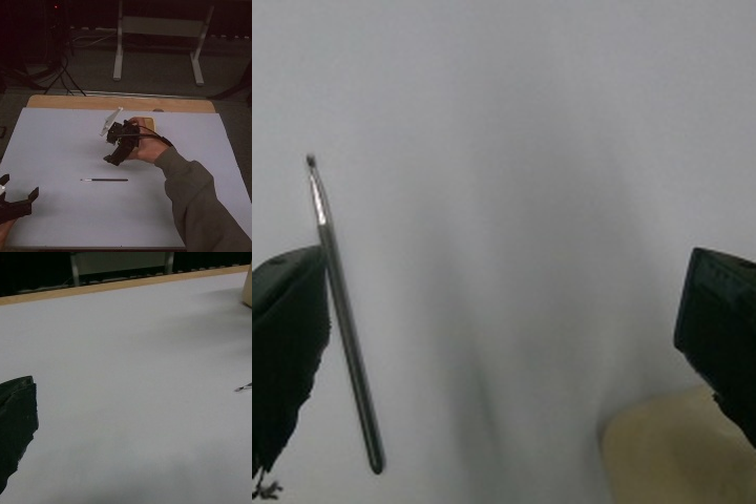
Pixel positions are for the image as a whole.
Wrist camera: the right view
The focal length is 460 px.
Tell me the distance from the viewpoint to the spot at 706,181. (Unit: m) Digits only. 0.271
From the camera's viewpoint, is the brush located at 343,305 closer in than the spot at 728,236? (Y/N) Y.
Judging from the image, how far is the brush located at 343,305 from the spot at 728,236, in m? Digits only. 0.210
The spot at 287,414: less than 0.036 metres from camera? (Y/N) N.
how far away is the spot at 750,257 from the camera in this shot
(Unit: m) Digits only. 0.267
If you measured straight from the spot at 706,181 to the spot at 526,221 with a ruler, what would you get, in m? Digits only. 0.110
